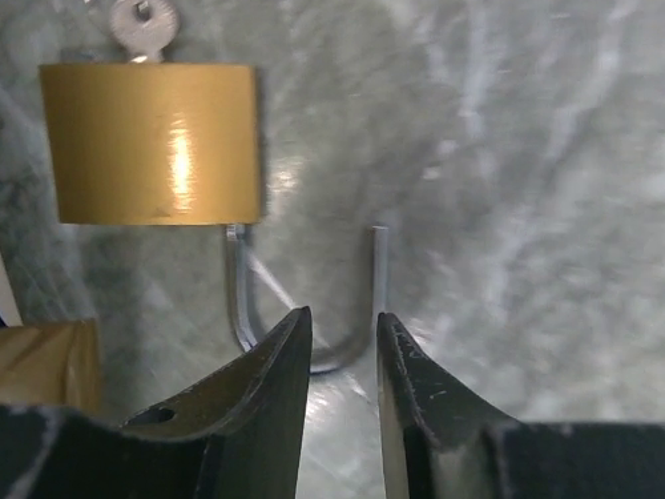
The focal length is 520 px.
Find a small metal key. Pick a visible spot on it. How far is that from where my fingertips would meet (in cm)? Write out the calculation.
Where the fingertips would meet: at (344, 322), depth ≈ 14.9 cm
Small metal key: at (144, 17), depth ≈ 16.4 cm
Forward = object depth − fingertip depth = 16.4 − 14.9 = 1.5 cm
Right of the fingertips ≈ -6.4 cm
Down from the fingertips ≈ -9.5 cm
Total distance = √(forward² + right² + down²) = √(1.5² + (-6.4)² + (-9.5)²) = 11.6 cm
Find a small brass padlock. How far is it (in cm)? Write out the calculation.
Pixel: (152, 140)
Edge pixels: (46, 112), (256, 102)
Span in the image = √((256 − 46)² + (112 − 102)²) = 210 px
Actual span ≈ 6.7 cm
Distance from the camera = focal length × actual span ÷ span in the image = 520 × 6.7 ÷ 210 = 16.6 cm
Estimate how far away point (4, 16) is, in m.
0.169
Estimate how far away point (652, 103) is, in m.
0.178
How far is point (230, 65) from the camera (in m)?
0.161
